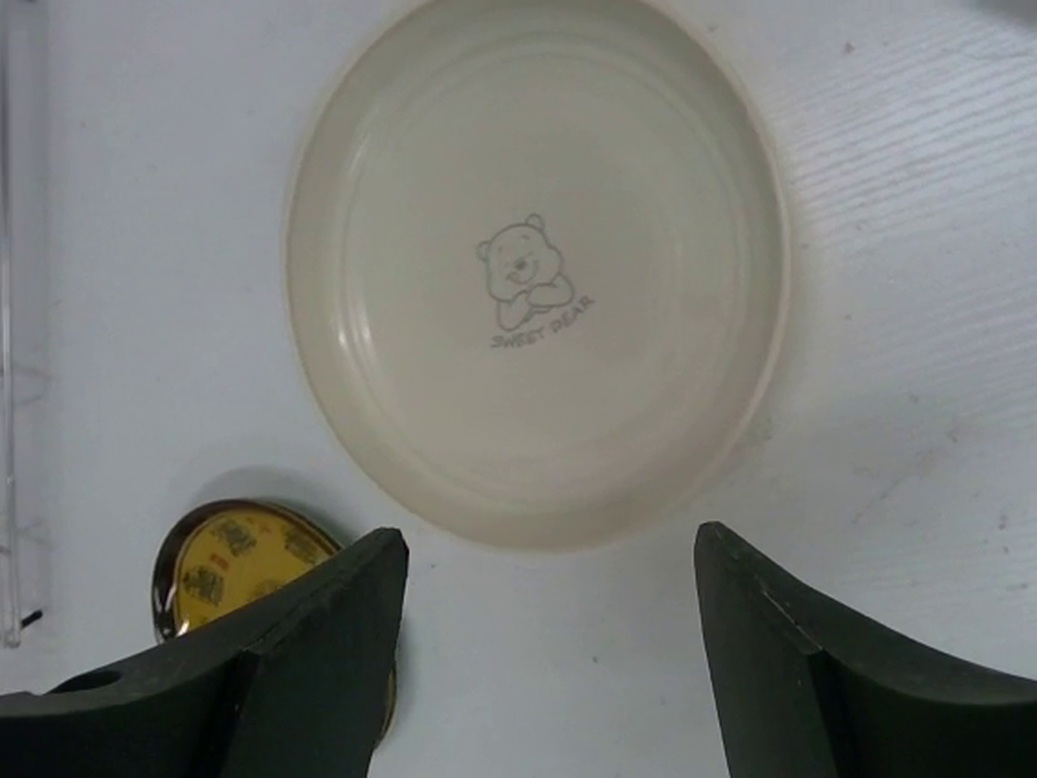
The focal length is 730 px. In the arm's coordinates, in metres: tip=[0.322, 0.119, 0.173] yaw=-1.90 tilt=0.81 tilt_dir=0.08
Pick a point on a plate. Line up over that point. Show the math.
Plate: pixel (536, 237)
Where the gripper would land: (695, 451)
Offset right in the picture ~ -0.062 m
Offset up in the picture ~ 0.080 m
Picture right, in the arm's axes = (cos(yaw), sin(yaw)) = (cos(-1.90), sin(-1.90)) = (-0.323, -0.946)
Picture up, in the arm's axes = (-sin(yaw), cos(yaw)) = (0.946, -0.323)
Move = offset right * picture right + offset up * picture up = -0.062 * (-0.323, -0.946) + 0.080 * (0.946, -0.323) = (0.096, 0.033) m
Target = tip + move = (0.322, 0.119) + (0.096, 0.033) = (0.418, 0.152) m
Distance to move = sqrt(0.096**2 + 0.033**2) = 0.102 m
Lined up before moving (within 0.02 m)? 0.102 >= 0.02, so no
